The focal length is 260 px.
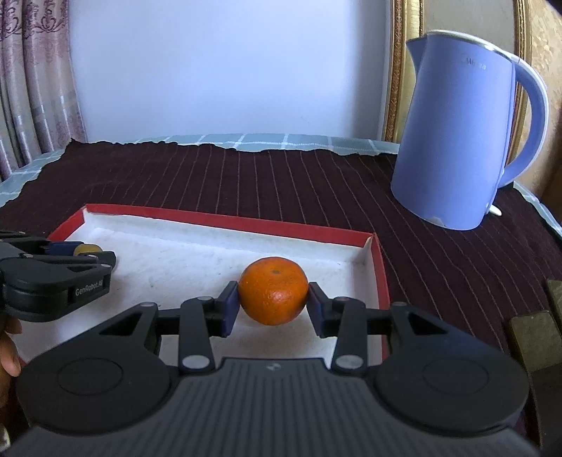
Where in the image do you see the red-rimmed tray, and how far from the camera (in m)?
[381, 271], 0.172 m

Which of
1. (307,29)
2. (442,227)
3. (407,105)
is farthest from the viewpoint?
(307,29)

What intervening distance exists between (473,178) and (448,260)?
0.337ft

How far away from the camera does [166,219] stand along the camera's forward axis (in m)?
0.235

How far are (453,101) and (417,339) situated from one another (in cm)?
26.5

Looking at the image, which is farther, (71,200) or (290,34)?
(290,34)

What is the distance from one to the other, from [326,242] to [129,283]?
175mm

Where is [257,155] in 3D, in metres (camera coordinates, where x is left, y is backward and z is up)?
(0.024, -0.417, 0.111)

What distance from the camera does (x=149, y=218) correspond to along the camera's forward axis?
0.782 ft

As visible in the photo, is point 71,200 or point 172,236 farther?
point 71,200

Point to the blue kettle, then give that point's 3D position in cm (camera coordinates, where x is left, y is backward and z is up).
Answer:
(460,141), at (-20.3, -21.9, 8.9)

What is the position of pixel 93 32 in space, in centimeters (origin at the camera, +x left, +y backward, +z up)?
(69.0, -61.7, 73.2)

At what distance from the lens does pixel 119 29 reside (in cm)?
60.8

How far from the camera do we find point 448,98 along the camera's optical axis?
208 mm

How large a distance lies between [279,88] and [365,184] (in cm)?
47.0

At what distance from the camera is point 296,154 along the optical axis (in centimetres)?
41.7

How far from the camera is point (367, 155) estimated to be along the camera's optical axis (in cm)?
41.3

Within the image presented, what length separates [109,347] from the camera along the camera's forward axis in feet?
0.179

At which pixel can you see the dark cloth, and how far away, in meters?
(246, 183), 0.345 meters

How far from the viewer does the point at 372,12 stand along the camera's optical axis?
471mm
